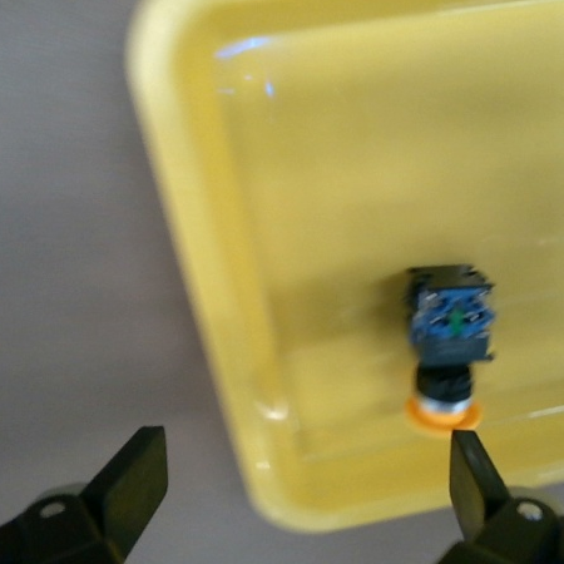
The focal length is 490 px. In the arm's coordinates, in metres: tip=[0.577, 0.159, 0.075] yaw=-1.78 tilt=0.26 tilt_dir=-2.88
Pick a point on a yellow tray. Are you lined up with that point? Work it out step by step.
Yellow tray: at (359, 122)
Where the gripper would land: (303, 329)
Offset right in the image ≈ 0.027 m
Offset up in the image ≈ 0.099 m
Image right, in the arm's axes = (cos(yaw), sin(yaw)) = (cos(-1.78), sin(-1.78)) = (-0.208, -0.978)
Image up, in the arm's axes = (-sin(yaw), cos(yaw)) = (0.978, -0.208)
Move = offset right * image right + offset up * image up = 0.027 * (-0.208, -0.978) + 0.099 * (0.978, -0.208) = (0.091, -0.047) m
Target = tip + move = (0.577, 0.159) + (0.091, -0.047) = (0.668, 0.112) m
Distance to move = sqrt(0.091^2 + (-0.047)^2) = 0.102 m
Lined up (within 0.02 m)? 0.102 >= 0.02, so no
